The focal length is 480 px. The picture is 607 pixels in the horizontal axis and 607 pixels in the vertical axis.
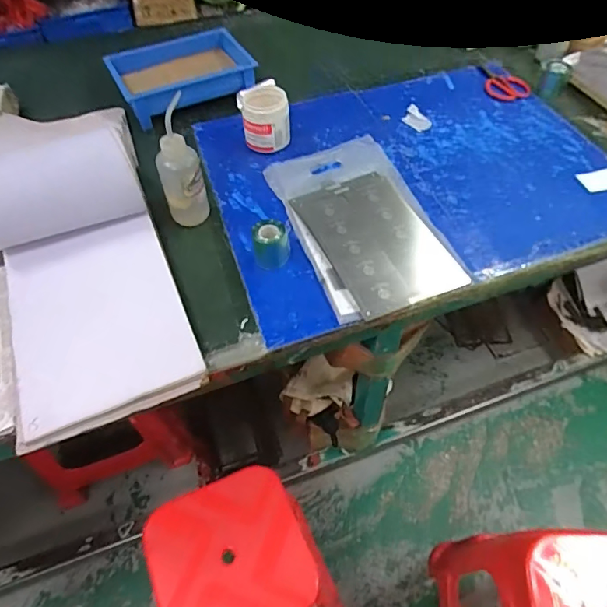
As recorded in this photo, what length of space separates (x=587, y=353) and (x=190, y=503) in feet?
4.028

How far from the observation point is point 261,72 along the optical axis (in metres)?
1.154

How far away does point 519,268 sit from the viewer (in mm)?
824

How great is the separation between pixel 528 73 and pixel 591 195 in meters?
0.433

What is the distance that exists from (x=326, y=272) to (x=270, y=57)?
0.671m

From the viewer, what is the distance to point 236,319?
0.779m

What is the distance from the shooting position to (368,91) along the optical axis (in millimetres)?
1184

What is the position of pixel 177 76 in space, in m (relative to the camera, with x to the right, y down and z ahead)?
(-0.322, -0.578, 1.221)

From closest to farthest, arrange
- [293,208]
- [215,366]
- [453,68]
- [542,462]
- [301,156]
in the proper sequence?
[215,366] → [293,208] → [301,156] → [453,68] → [542,462]

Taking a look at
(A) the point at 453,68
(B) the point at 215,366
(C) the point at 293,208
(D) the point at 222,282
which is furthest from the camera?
(A) the point at 453,68

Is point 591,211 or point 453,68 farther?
point 453,68

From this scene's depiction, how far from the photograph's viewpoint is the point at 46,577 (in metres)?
1.235

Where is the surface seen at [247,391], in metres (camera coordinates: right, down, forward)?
(-0.172, 0.269, 1.459)

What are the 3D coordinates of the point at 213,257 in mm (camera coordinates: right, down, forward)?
(-162, -82, 862)

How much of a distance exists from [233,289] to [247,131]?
40.6 cm

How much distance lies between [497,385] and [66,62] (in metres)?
1.602

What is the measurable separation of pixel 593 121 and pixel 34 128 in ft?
4.110

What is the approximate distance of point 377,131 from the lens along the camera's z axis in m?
1.075

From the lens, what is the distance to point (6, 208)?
88.6cm

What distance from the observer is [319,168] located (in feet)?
3.291

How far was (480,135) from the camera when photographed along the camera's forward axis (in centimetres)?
106.2

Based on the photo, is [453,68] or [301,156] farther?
[453,68]
